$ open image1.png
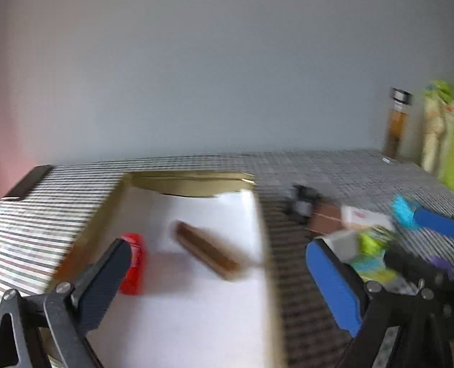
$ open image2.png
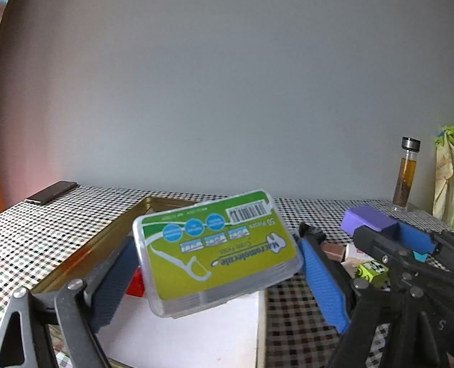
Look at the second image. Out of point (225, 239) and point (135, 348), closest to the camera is point (225, 239).
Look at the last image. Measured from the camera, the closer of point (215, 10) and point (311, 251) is point (311, 251).
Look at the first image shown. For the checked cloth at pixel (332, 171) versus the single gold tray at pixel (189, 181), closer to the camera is the single gold tray.
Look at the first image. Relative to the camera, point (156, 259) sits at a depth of 0.224 metres.
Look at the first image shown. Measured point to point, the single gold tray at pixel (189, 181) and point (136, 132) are 0.240 metres apart.
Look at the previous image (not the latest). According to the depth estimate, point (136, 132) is 0.464 metres from the camera.
